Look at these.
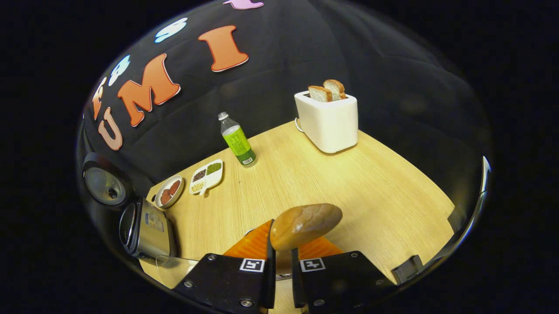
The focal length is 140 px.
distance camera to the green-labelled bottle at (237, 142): 39 cm
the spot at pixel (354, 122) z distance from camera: 31 cm
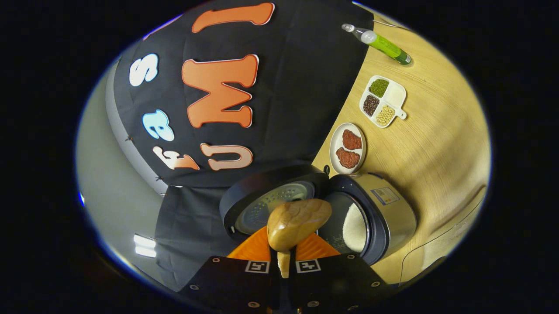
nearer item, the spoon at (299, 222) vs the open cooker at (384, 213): the spoon
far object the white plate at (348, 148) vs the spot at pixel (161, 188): the spot at pixel (161, 188)
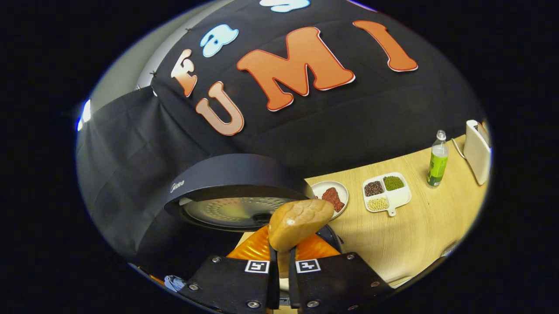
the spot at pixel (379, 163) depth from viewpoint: 49 cm
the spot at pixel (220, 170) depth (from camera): 11 cm
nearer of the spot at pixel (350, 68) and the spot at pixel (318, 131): the spot at pixel (350, 68)
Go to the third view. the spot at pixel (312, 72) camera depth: 39 cm
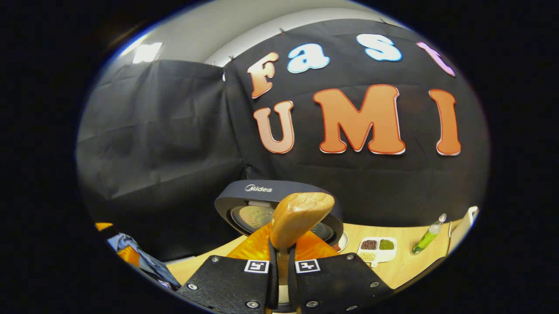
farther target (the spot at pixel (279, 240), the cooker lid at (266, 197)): the cooker lid at (266, 197)
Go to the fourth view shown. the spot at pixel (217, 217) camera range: 98 cm
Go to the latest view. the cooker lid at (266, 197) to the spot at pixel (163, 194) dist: 89 cm
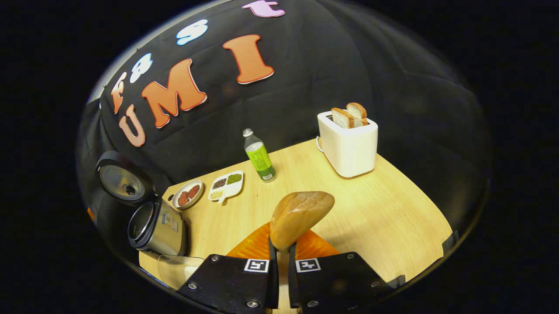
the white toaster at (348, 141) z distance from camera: 29 cm
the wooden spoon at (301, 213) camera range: 8 cm
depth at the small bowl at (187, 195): 54 cm
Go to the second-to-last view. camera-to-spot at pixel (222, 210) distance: 21 cm
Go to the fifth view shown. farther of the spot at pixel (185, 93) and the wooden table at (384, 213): the spot at pixel (185, 93)
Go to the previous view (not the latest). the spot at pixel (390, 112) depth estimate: 39 cm
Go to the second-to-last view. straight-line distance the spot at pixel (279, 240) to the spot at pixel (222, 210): 16 cm
